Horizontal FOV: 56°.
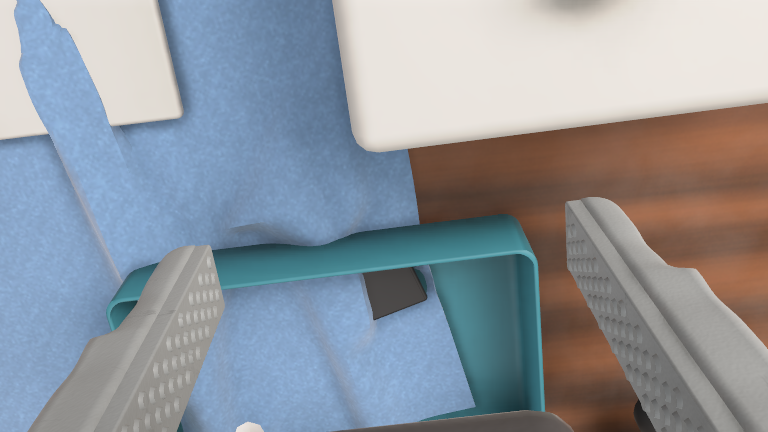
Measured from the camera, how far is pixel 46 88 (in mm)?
362

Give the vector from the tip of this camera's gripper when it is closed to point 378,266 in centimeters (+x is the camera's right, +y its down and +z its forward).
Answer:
(-0.4, 1.6, 19.2)

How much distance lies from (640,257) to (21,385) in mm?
421

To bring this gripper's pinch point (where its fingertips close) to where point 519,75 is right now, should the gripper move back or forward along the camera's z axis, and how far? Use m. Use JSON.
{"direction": "forward", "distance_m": 0.114}

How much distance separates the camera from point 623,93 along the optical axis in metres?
0.286

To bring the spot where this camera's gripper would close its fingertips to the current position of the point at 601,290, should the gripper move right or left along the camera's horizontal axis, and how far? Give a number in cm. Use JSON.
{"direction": "right", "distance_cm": 4.0}

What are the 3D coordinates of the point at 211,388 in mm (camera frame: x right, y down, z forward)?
(-101, 101, 425)

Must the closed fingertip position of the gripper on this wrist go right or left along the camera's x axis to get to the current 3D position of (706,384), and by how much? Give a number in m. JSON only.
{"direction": "right", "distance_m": 0.043}

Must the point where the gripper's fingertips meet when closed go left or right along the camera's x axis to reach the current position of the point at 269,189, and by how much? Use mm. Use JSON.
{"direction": "left", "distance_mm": 62}

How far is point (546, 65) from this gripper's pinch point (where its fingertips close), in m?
0.145

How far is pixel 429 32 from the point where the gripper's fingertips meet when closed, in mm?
134

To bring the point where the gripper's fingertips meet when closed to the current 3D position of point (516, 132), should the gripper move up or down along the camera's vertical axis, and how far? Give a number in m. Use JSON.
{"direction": "up", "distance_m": 0.043}

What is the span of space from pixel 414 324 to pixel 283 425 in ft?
0.356

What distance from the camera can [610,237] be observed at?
14.3 cm

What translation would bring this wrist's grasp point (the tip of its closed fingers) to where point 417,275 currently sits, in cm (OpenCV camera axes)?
(1.7, 2.5, 24.1)

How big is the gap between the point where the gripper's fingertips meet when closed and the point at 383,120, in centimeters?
12.9

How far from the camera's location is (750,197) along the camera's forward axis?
40.2 centimetres

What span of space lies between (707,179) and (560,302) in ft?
0.349

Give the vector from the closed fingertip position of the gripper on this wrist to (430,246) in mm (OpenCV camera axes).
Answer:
(22, 7, 205)

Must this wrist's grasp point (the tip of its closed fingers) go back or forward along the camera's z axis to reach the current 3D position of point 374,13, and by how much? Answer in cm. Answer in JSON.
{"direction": "forward", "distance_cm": 10.4}
